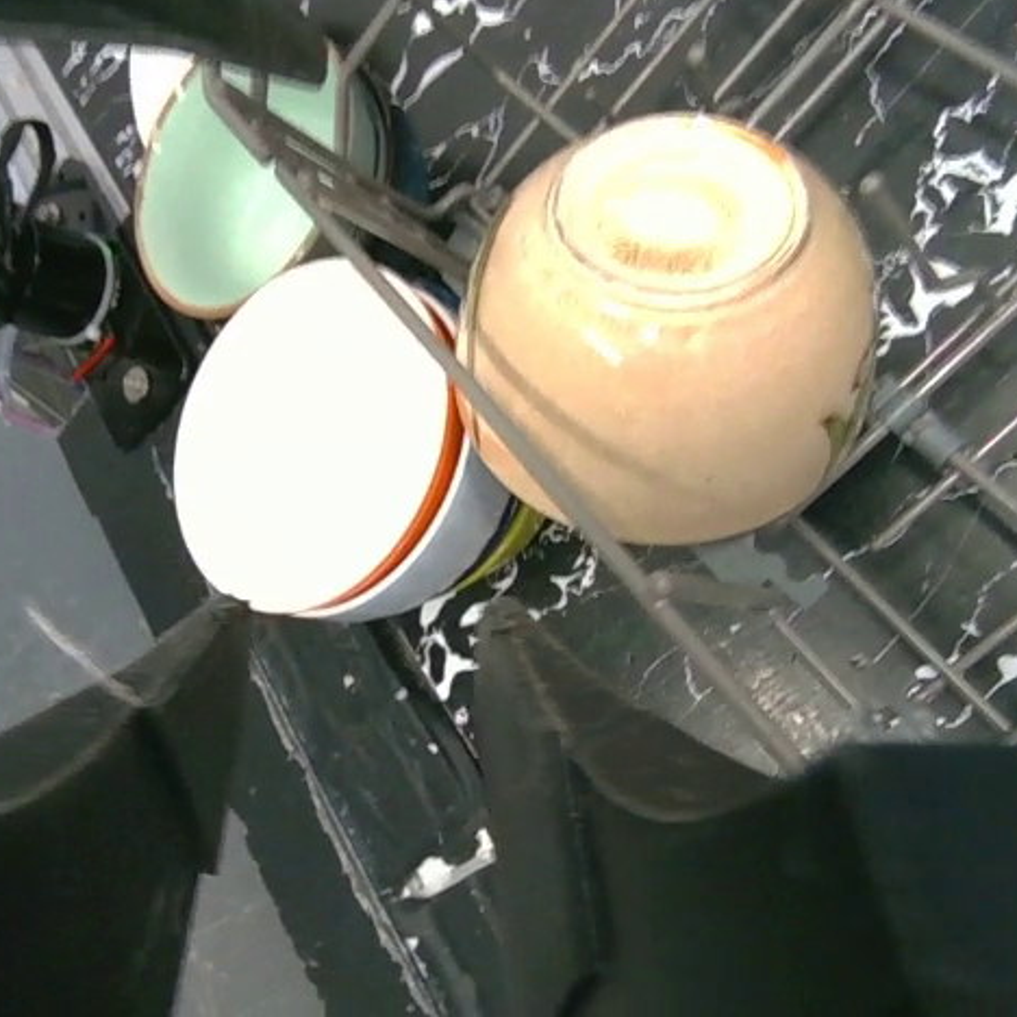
How wide does the bowl located at [670, 305] measure? Write numbers in words.
Nine centimetres
Camera distance of the bowl located at [670, 305]? Write numbers in words.
Twenty-one centimetres
